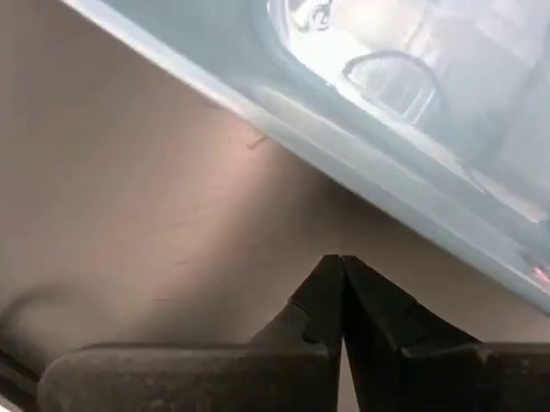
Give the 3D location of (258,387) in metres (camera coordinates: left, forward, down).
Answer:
(0.002, 0.035, 0.017)

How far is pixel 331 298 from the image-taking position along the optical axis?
75 millimetres

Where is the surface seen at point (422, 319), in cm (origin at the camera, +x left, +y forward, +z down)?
(-2.7, 6.5, 2.1)

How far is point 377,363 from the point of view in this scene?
0.216 feet

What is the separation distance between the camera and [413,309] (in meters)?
0.069

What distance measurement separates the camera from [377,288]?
0.078 m

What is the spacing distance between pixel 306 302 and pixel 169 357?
4.1cm

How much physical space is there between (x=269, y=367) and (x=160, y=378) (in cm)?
1.0

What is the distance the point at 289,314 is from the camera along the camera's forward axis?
0.068 metres

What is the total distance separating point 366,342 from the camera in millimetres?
73

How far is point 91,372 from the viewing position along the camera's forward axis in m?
0.035

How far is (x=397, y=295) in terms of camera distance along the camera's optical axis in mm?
75

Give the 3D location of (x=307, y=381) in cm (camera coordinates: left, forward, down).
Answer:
(-0.3, 3.4, 1.6)

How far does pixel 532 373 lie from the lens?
1.28 inches
